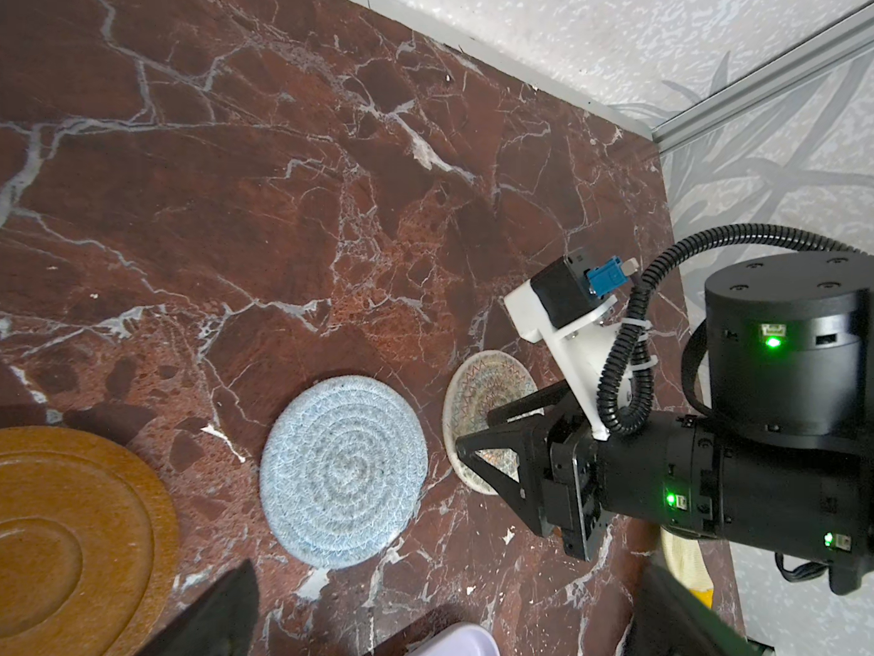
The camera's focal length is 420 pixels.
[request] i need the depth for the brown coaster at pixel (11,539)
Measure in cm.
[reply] 16.7cm.
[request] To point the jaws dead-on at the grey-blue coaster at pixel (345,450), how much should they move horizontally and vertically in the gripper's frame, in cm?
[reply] Left: 5.9cm, down: 7.9cm.
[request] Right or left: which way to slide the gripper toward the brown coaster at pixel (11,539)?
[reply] Left.
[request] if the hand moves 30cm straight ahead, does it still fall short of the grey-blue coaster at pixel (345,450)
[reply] No.
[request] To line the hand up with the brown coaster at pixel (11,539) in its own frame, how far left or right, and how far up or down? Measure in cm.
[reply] Left: 17.1cm, down: 5.0cm.
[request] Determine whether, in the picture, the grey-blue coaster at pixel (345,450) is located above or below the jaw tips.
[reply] Above.
